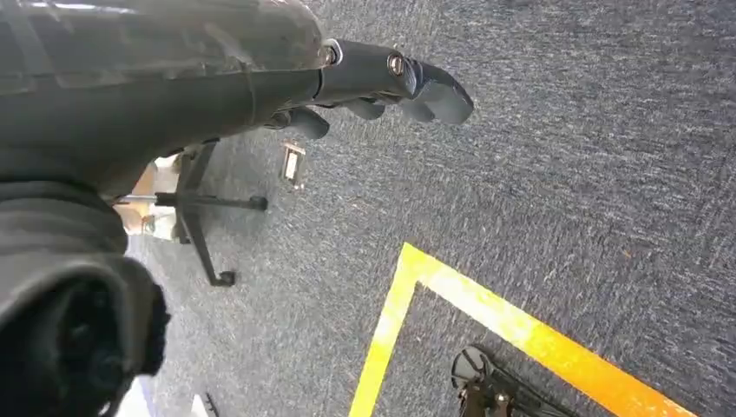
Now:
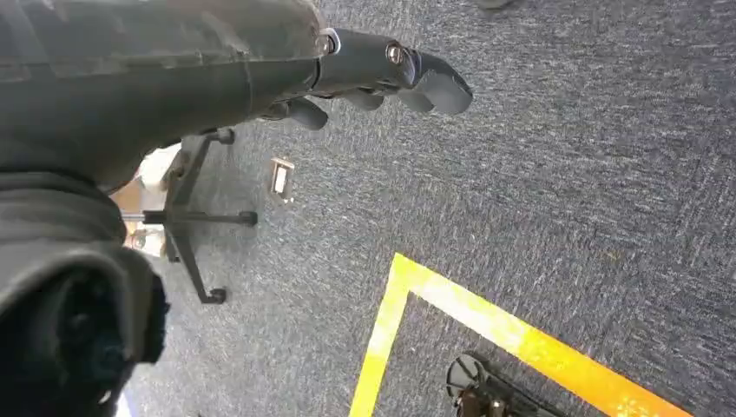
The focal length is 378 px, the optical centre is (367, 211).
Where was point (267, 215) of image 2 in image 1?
[277, 201]
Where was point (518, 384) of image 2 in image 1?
[524, 379]
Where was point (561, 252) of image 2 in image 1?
[573, 248]
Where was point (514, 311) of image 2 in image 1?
[522, 306]
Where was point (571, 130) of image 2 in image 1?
[590, 123]
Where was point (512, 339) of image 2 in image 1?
[519, 333]
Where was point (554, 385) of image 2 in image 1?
[560, 381]
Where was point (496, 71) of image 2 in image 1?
[515, 60]
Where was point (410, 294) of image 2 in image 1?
[418, 284]
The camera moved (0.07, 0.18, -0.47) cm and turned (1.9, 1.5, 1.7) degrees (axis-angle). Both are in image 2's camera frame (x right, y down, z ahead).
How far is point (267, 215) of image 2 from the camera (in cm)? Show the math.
Match in image 1: (277, 201)
Lens distortion: small
Without the rotation = (277, 201) rotated by (-1.9, -1.5, -1.7) degrees = (266, 216)
Parallax in x = 266 - 267 = -1 px, too small to triangulate
Estimated depth ≈ 101.9 cm
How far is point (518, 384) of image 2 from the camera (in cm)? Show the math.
Match in image 1: (524, 379)
Lens distortion: small
Without the rotation = (524, 379) rotated by (-1.9, -1.5, -1.7) degrees = (520, 388)
Parallax in y = 388 - 384 = 4 px, too small to triangulate
Estimated depth ≈ 55.4 cm
